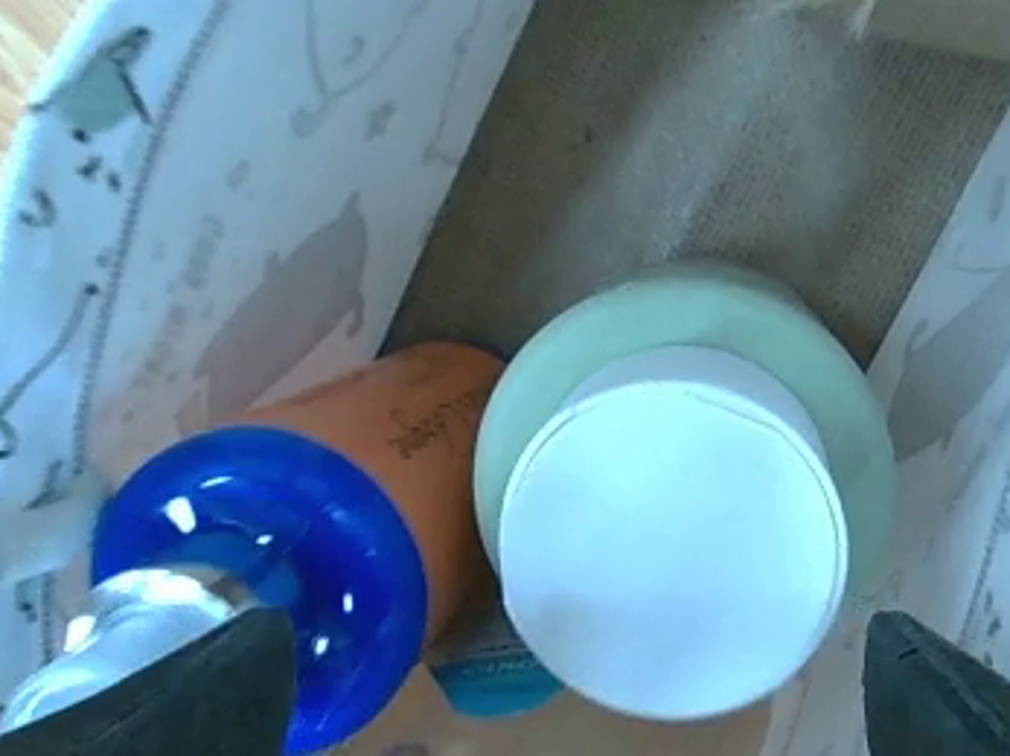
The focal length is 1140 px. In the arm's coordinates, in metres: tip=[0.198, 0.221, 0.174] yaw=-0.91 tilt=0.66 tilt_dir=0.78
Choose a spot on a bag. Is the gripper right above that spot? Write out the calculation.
Bag: pixel (362, 109)
Where the gripper would land: (578, 630)
Error right in the picture ≈ -0.055 m
Error up in the picture ≈ 0.078 m
Picture right, in the arm's axes = (cos(yaw), sin(yaw)) = (cos(-0.91), sin(-0.91)) = (0.614, -0.790)
Picture up, in the arm's axes = (-sin(yaw), cos(yaw)) = (0.790, 0.614)
Move = error right × picture right + error up × picture up = -0.055 × (0.614, -0.790) + 0.078 × (0.790, 0.614) = (0.028, 0.091) m
Target = tip + move = (0.198, 0.221) + (0.028, 0.091) = (0.226, 0.312) m
Length of the move = √(0.028² + 0.091²) = 0.095 m
Lined up (within 0.02 m)? 0.095 ≥ 0.02, so no
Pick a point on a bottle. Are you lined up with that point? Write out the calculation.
Bottle: pixel (685, 469)
Where the gripper would land: (578, 630)
Error right in the picture ≈ 0.014 m
Error up in the picture ≈ 0.022 m
Picture right, in the arm's axes = (cos(yaw), sin(yaw)) = (cos(-0.91), sin(-0.91)) = (0.614, -0.790)
Picture up, in the arm's axes = (-sin(yaw), cos(yaw)) = (0.790, 0.614)
Move = error right × picture right + error up × picture up = 0.014 × (0.614, -0.790) + 0.022 × (0.790, 0.614) = (0.026, 0.002) m
Target = tip + move = (0.198, 0.221) + (0.026, 0.002) = (0.224, 0.223) m
Length of the move = √(0.026² + 0.002²) = 0.026 m
Lined up (within 0.02 m)? 0.026 ≥ 0.02, so no
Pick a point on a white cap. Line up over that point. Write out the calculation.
White cap: pixel (673, 551)
Where the gripper would land: (578, 630)
Error right in the picture ≈ 0.011 m
Error up in the picture ≈ 0.011 m
Picture right, in the arm's axes = (cos(yaw), sin(yaw)) = (cos(-0.91), sin(-0.91)) = (0.614, -0.790)
Picture up, in the arm's axes = (-sin(yaw), cos(yaw)) = (0.790, 0.614)
Move = error right × picture right + error up × picture up = 0.011 × (0.614, -0.790) + 0.011 × (0.790, 0.614) = (0.015, -0.002) m
Target = tip + move = (0.198, 0.221) + (0.015, -0.002) = (0.213, 0.219) m
Length of the move = √(0.015² + (-0.002)²) = 0.015 m
Lined up before the move (within 0.02 m)? 0.015 < 0.02, so yes
